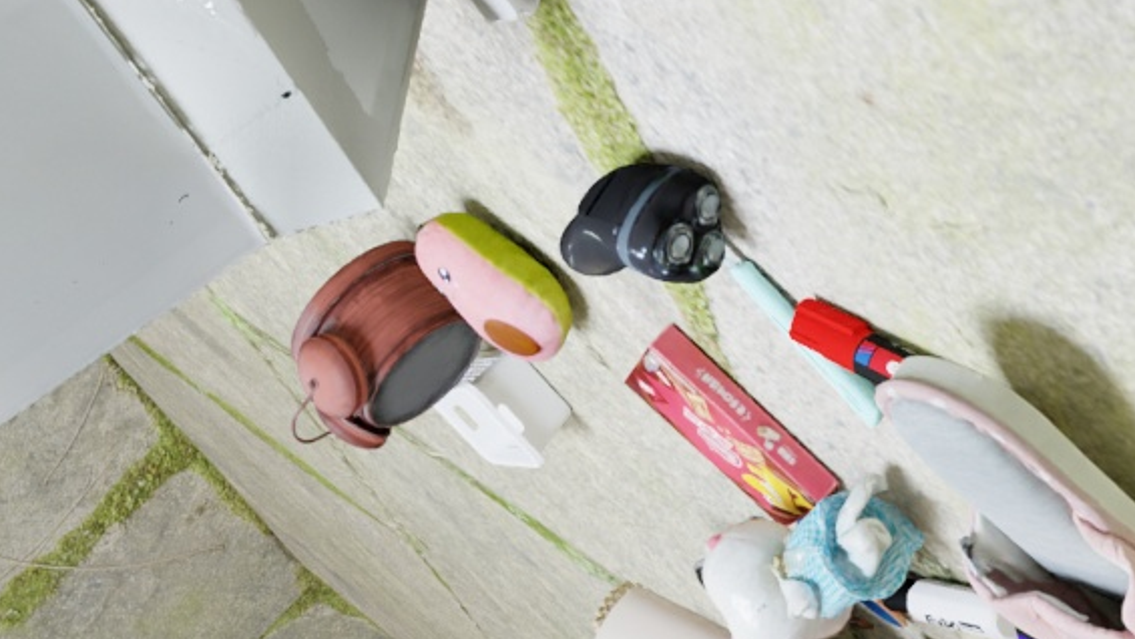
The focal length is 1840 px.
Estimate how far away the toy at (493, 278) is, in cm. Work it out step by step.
Edges: (424, 222), (560, 349)
Real span across the line of sight ≈ 11.3 cm
Span in pixels = √((560 - 424)² + (349 - 222)²) = 186 px
Distance from the camera = focal length · real span / span in pixels = 1840 · 11.3 / 186 = 111.8 cm
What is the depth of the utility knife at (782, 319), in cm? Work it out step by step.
Edges: (726, 249), (880, 417)
Real span across the line of sight ≈ 11.1 cm
Span in pixels = √((880 - 726)² + (417 - 249)²) = 228 px
Distance from the camera = focal length · real span / span in pixels = 1840 · 11.1 / 228 = 89.6 cm
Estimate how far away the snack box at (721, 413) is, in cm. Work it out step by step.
Edges: (645, 349), (812, 506)
Real span across the line of sight ≈ 13.4 cm
Span in pixels = √((812 - 645)² + (506 - 349)²) = 229 px
Distance from the camera = focal length · real span / span in pixels = 1840 · 13.4 / 229 = 107.7 cm
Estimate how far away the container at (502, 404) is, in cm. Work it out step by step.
Edges: (453, 388), (541, 466)
Real span across the line of sight ≈ 8.6 cm
Span in pixels = √((541 - 453)² + (466 - 388)²) = 118 px
Distance from the camera = focal length · real span / span in pixels = 1840 · 8.6 / 118 = 134.1 cm
